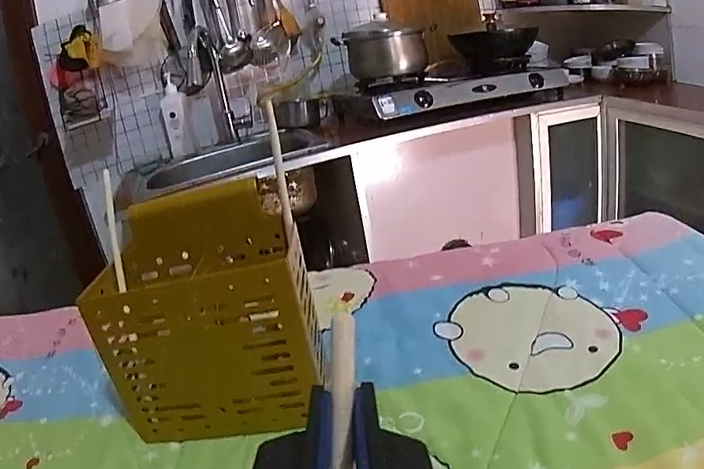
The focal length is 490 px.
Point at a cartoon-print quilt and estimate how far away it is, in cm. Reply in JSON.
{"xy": [623, 373], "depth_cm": 29.6}
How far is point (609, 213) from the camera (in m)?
1.514
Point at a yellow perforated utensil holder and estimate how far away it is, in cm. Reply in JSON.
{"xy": [207, 345], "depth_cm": 30.7}
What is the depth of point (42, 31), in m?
1.248
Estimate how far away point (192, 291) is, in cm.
29.1
